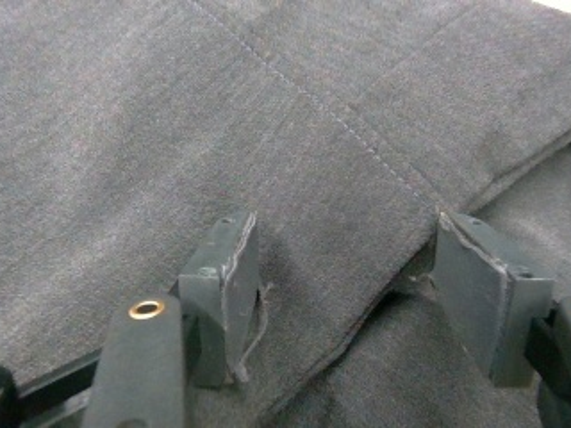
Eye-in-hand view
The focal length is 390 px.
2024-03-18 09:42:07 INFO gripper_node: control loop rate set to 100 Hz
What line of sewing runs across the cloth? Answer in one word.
Seam

Depth-wise, which is further back, the garment at (202,134) or pixel (182,56)? Use a full sentence.
Of the garment at (202,134) and pixel (182,56), the more distant from the viewpoint is pixel (182,56).

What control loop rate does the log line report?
The control loop rate is 100 Hz.

Distance of the garment at (202,134) relative to pixel (397,25)? Answer in centimeters. Use a full sentence.
The straight-line distance between pixel (397,25) and the garment at (202,134) is 10.7 cm.

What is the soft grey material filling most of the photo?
Grey fabric

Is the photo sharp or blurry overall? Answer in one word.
Blurry

